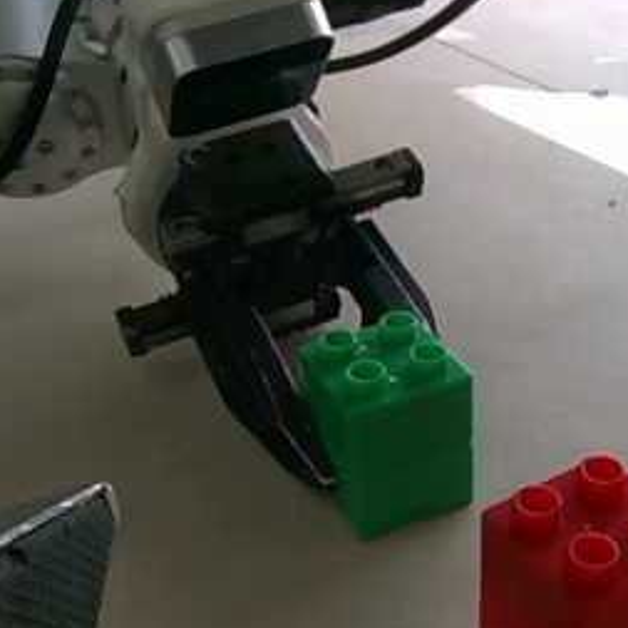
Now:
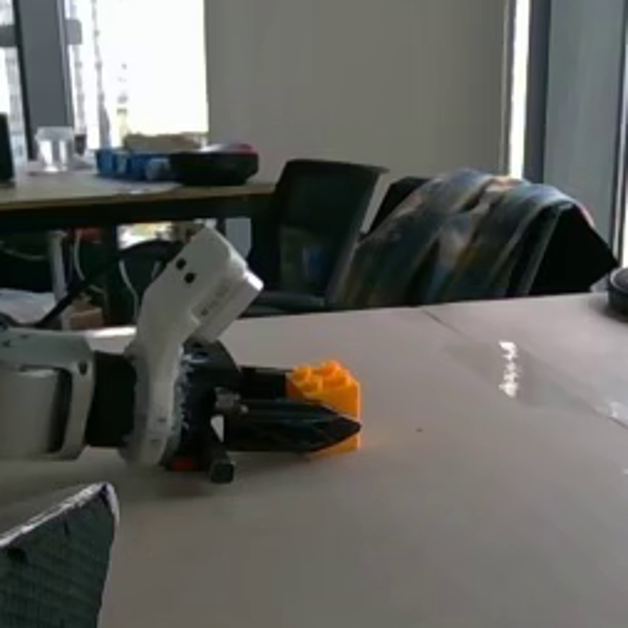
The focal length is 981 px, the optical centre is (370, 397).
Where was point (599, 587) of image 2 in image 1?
[442, 209]
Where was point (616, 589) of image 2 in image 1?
[459, 209]
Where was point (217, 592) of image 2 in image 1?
[38, 270]
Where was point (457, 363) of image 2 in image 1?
hidden
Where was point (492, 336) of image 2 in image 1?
out of view
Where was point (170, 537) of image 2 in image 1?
out of view
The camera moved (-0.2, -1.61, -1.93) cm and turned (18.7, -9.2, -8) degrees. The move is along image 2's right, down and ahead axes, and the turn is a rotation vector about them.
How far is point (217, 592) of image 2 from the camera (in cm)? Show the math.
In image 1: (38, 270)
Lens distortion: small
Corrected for the turn = (38, 270) rotated by (-18.7, 9.2, 8) degrees = (203, 559)
Shift in y = 559 - 592 = -33 px
Pixels from centre = 559 - 397 = 162 px
Depth = (focal length * move down - pixels from centre * move ahead) / shift = (981 * (-1.61) - 162 * (-1.93)) / (-33) = (-1579.41 - (-312.66)) / (-33) = -1266.75 / (-33) = 38.4 cm
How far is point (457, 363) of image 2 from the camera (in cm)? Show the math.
In image 1: hidden, so can't triangulate
Depth by eye ~ 69.7 cm
